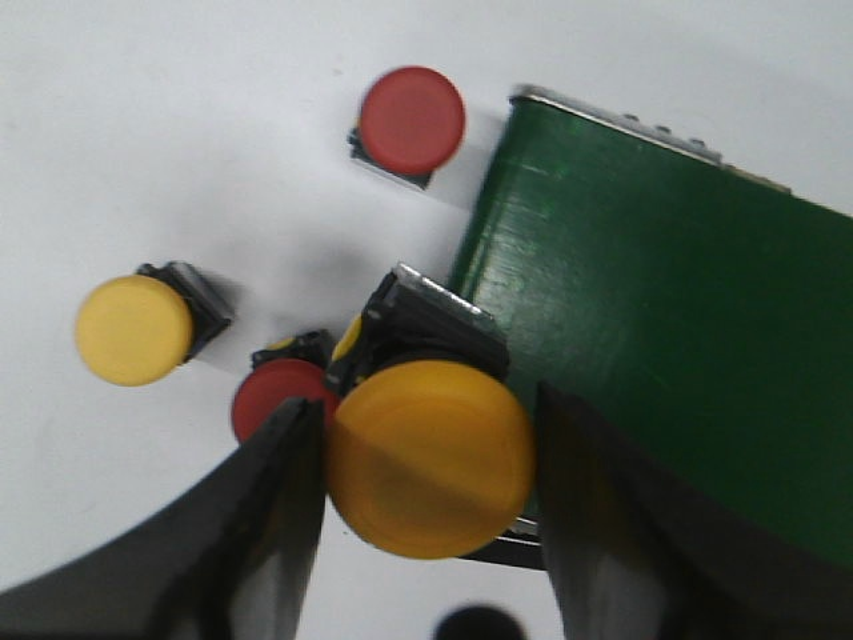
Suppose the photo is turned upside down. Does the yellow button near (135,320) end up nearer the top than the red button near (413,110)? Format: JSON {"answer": "yes"}
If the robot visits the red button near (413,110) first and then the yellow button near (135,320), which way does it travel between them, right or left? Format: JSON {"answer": "left"}
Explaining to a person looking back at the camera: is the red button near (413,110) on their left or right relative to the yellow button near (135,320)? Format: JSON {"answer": "left"}
